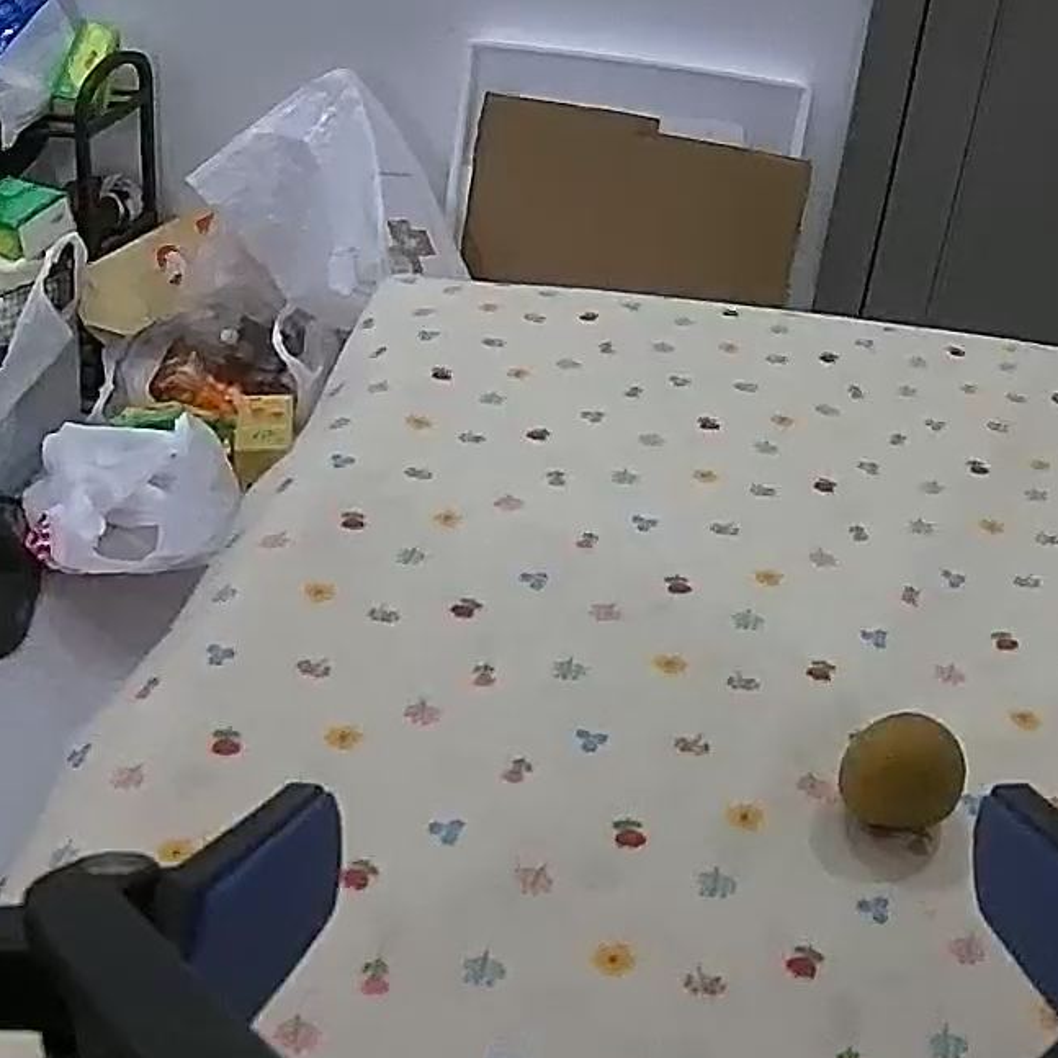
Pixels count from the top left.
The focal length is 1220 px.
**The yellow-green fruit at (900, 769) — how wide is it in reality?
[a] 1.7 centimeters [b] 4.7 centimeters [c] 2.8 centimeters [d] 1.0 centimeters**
c

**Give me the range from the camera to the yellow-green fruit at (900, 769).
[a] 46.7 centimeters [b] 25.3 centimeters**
b

